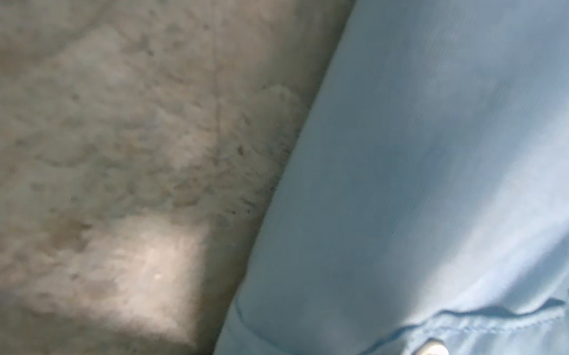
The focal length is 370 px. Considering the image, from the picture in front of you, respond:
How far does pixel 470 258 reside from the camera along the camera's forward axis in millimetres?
84

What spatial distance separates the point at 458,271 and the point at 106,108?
0.080 metres

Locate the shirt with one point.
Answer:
(516,116)

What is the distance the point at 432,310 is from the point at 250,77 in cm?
7.0

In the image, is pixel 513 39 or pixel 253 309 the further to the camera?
pixel 253 309

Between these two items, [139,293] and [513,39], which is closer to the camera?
[513,39]

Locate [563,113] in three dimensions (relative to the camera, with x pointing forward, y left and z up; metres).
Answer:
(0.064, -0.051, 0.011)

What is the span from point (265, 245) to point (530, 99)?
0.184 feet

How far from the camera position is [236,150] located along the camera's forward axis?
0.233ft

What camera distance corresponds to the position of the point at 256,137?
0.236ft

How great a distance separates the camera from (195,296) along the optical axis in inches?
3.39

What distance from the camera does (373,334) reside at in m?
0.085

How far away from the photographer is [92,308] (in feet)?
0.239

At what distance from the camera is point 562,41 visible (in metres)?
0.057

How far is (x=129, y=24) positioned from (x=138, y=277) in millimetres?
46

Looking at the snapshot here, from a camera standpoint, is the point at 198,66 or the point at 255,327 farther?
the point at 255,327

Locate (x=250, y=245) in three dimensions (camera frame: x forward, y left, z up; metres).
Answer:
(0.087, 0.008, -0.015)

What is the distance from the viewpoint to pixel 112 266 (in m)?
0.070
